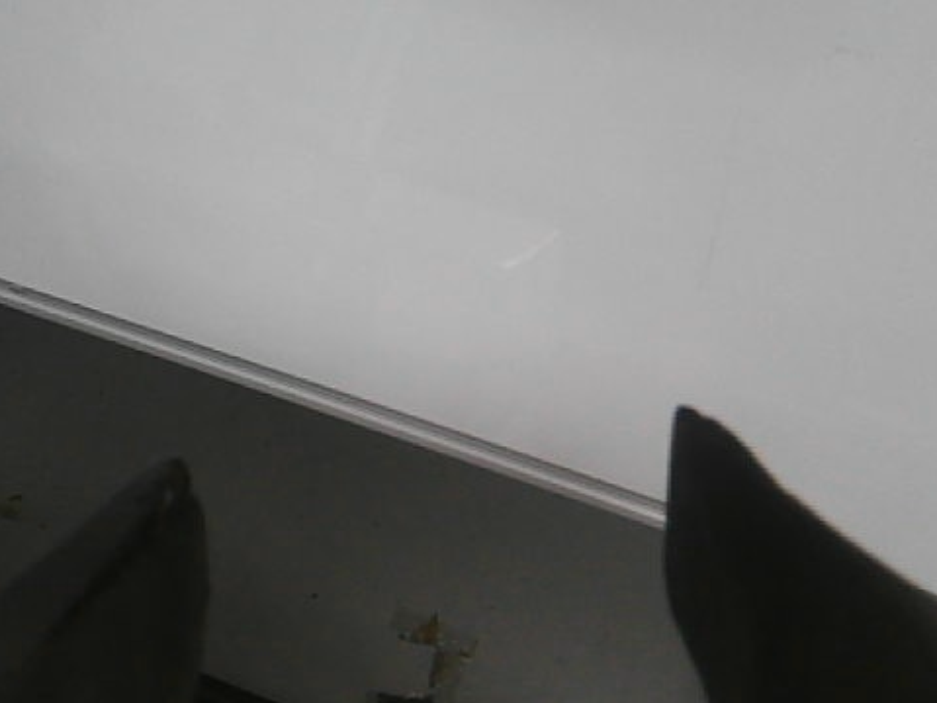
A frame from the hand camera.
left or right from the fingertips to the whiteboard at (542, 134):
right
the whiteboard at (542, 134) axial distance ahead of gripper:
296 mm
